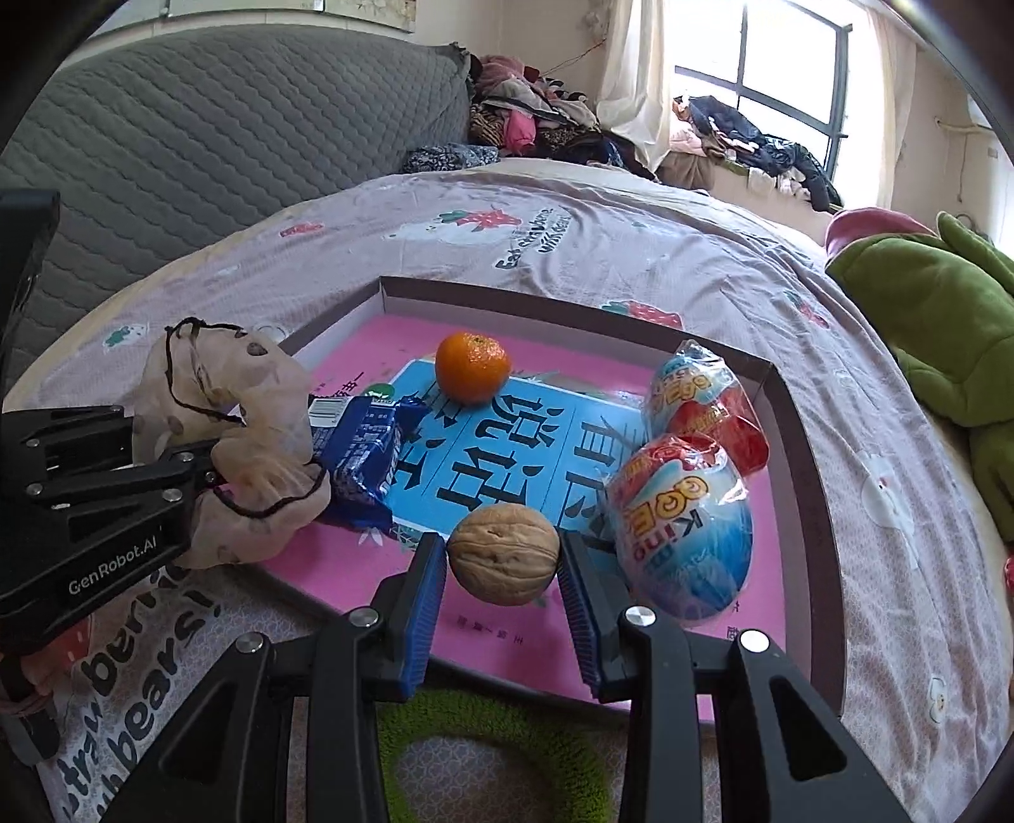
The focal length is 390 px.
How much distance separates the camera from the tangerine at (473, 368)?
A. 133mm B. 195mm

B

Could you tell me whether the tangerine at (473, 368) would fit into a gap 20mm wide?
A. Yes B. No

B

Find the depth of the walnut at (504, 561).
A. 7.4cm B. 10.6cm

B

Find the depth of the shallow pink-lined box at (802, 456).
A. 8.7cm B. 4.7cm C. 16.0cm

C

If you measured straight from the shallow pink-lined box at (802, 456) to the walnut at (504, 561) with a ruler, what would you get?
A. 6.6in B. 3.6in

A

